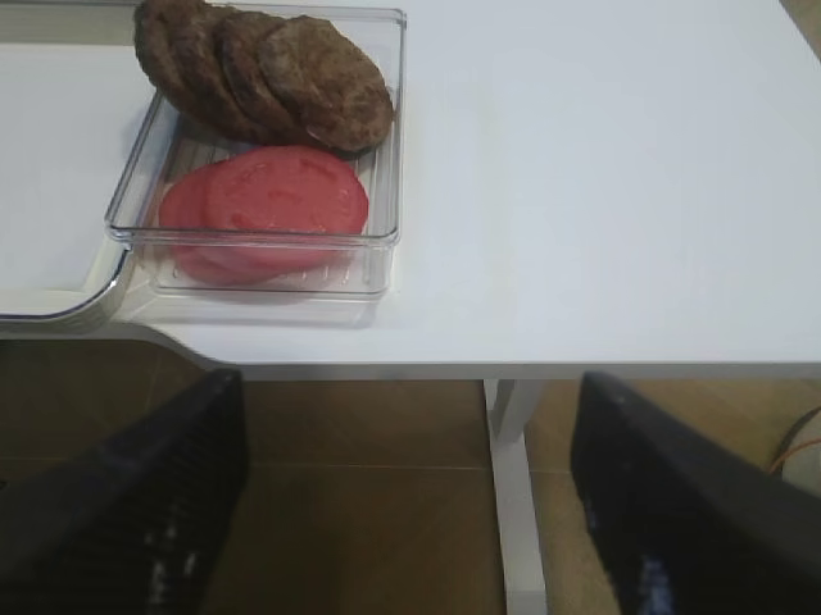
Q: Robot self-check: advance 10cm in gripper direction; still short of the red tomato slice near x=295, y=188?
1: No
2: Yes
A: 2
Q: Is the red tomato slice near x=295, y=188 positioned to the left or right of the gripper in this frame?
1: left
2: right
A: 1
